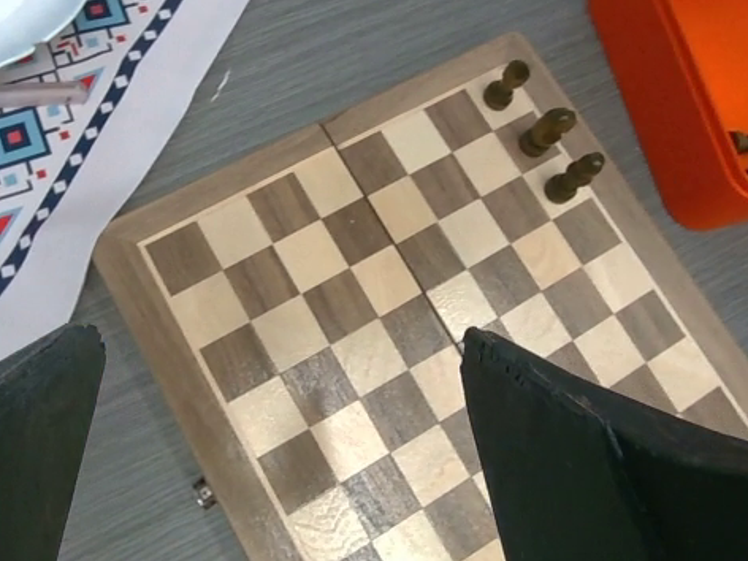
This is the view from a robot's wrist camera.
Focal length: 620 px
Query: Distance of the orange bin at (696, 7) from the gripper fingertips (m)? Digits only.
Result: 0.438
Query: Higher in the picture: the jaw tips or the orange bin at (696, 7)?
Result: the orange bin at (696, 7)
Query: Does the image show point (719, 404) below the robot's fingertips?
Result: yes
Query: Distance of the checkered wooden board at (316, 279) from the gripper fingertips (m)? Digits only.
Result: 0.179
